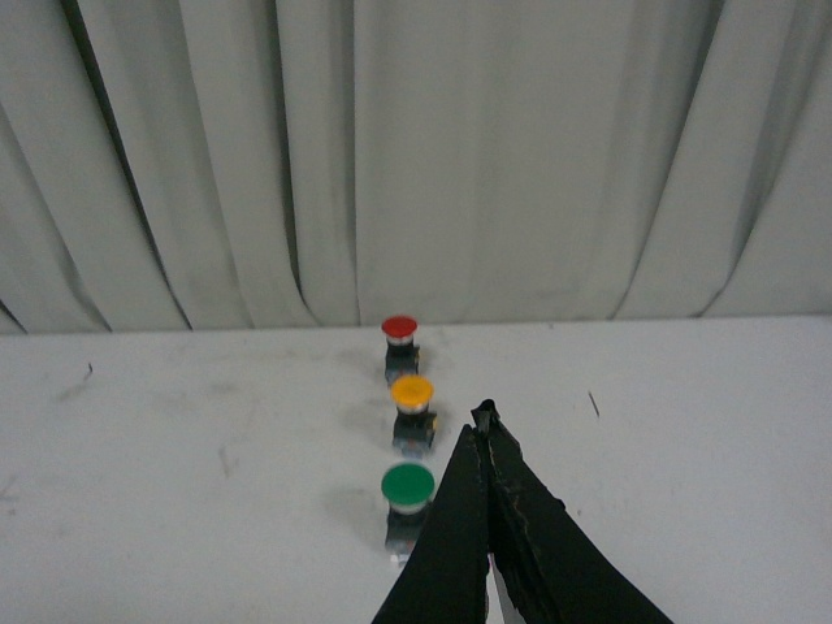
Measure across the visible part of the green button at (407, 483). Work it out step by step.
Actual span ≈ 3.1 cm
Endpoints: (407, 463), (407, 505)
Span in pixels = 505 - 463 = 42 px
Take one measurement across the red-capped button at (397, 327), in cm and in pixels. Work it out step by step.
Actual span ≈ 3.7 cm
Endpoints: (381, 327), (416, 327)
Span in pixels = 416 - 381 = 35 px
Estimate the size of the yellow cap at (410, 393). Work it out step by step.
Actual span ≈ 3.7 cm
Endpoints: (398, 406), (426, 378)
Span in pixels = sqrt((426 - 398)^2 + (406 - 378)^2) = 40 px
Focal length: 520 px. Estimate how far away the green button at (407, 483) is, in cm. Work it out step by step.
Distance = focal length * actual span / span in pixels = 520 * 3.1 / 42 = 38.4 cm
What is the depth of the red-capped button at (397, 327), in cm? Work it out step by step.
Distance = focal length * actual span / span in pixels = 520 * 3.7 / 35 = 55.0 cm
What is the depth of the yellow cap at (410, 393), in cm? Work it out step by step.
Distance = focal length * actual span / span in pixels = 520 * 3.7 / 40 = 48.1 cm
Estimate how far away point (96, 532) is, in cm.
43.2
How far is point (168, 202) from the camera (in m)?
0.579
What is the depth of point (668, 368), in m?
0.597
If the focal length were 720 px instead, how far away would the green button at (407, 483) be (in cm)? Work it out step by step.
Distance = focal length * actual span / span in pixels = 720 * 3.1 / 42 = 53.1 cm
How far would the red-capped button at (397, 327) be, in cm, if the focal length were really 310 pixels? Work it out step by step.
Distance = focal length * actual span / span in pixels = 310 * 3.7 / 35 = 32.8 cm
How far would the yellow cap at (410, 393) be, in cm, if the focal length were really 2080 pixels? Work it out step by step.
Distance = focal length * actual span / span in pixels = 2080 * 3.7 / 40 = 192.4 cm
